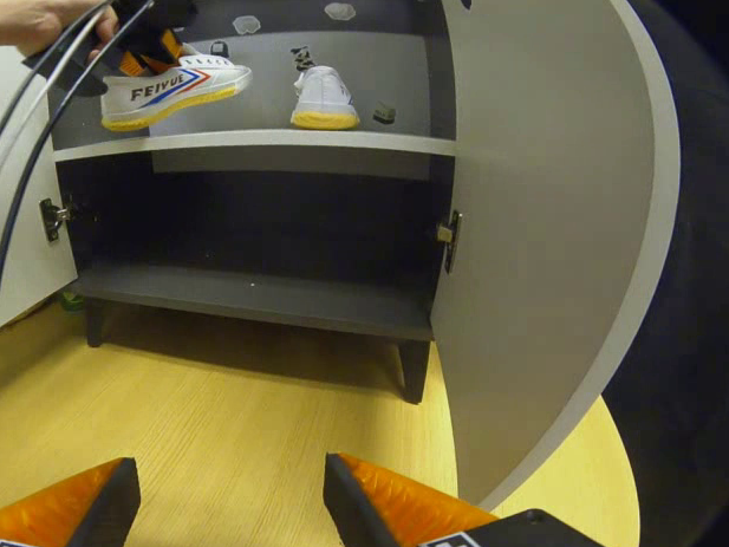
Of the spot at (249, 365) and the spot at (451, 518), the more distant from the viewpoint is the spot at (249, 365).
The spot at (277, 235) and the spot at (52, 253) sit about thirty-five centimetres from each other.
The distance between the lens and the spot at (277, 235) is sixty-one centimetres.
